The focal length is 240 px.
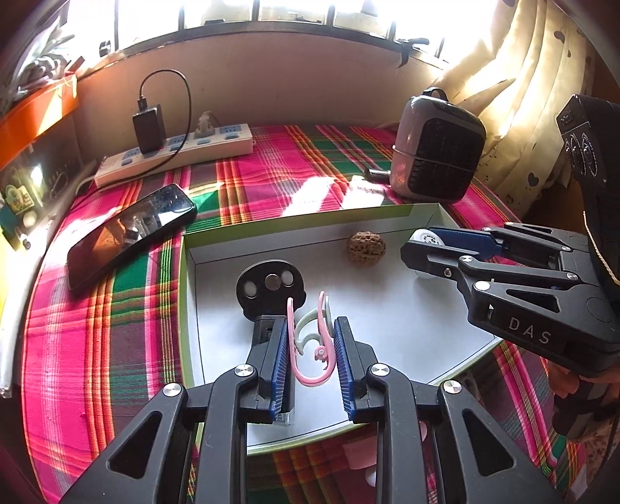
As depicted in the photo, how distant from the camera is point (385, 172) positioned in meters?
0.300

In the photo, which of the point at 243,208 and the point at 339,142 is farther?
the point at 339,142

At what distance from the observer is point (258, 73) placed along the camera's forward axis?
333mm

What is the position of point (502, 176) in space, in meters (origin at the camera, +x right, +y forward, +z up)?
(0.581, 0.514, 0.264)

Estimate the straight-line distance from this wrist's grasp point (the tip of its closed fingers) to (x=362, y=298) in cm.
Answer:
6.6

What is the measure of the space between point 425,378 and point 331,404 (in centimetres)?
7.2

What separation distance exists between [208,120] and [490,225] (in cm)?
45.8

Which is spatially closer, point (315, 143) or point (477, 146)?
point (477, 146)

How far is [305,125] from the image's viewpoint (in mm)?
419

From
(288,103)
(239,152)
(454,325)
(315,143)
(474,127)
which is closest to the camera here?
(454,325)

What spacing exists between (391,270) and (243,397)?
0.167 meters

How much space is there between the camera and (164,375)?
0.418 feet

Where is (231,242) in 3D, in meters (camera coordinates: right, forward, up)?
(-0.061, 0.178, 0.017)

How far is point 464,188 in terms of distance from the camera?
0.825 feet

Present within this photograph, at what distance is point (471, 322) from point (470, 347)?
10.8cm

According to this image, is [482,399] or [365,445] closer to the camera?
[365,445]

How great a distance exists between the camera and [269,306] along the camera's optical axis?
15.6 cm

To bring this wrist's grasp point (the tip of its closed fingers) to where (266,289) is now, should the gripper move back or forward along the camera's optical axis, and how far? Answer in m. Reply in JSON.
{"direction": "forward", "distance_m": 0.026}

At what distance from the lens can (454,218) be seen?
0.272 m

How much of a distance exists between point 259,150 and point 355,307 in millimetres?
275

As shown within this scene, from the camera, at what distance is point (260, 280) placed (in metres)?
0.156

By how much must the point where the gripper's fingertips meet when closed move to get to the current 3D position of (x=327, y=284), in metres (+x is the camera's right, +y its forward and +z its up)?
(0.014, 0.055, 0.018)

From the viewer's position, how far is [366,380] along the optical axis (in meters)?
0.076

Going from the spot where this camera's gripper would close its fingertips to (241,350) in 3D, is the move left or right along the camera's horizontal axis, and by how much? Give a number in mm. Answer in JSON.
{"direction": "left", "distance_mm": 45}

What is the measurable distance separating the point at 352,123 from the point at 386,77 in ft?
0.452

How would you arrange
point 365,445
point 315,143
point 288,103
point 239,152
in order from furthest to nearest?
point 288,103, point 315,143, point 239,152, point 365,445

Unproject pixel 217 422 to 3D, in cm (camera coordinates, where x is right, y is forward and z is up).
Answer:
(-2.7, 5.4, -4.6)
